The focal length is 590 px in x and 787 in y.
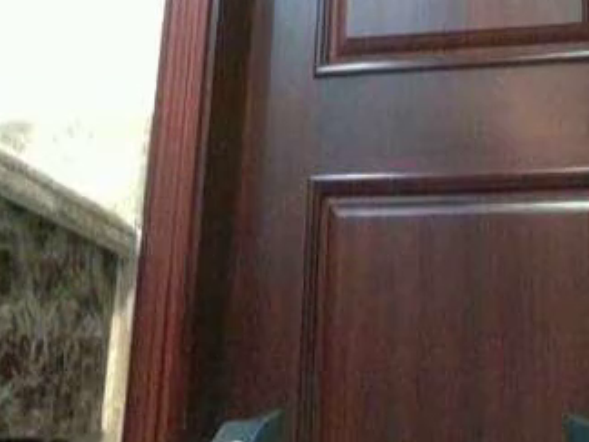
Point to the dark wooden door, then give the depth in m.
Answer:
(468,153), 0.848 m

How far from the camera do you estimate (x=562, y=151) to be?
2.630 ft

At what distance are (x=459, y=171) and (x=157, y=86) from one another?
0.450m

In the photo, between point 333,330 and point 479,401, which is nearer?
point 479,401

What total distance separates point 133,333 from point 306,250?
254mm

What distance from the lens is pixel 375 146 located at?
0.900 m

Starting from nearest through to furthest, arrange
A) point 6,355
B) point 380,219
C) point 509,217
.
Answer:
1. point 6,355
2. point 509,217
3. point 380,219

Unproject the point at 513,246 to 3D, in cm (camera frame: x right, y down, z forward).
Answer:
(31.1, 2.7, 80.0)

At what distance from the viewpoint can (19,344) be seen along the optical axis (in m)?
0.692

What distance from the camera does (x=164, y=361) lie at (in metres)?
0.814

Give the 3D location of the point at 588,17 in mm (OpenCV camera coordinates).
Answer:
(439, -230, 828)

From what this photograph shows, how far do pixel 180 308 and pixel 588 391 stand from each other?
1.807 ft

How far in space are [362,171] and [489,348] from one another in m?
0.274

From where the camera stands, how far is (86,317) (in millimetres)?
795

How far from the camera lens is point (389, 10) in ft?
3.079

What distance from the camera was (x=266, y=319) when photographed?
2.967 feet

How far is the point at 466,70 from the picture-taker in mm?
875

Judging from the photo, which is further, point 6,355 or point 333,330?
point 333,330
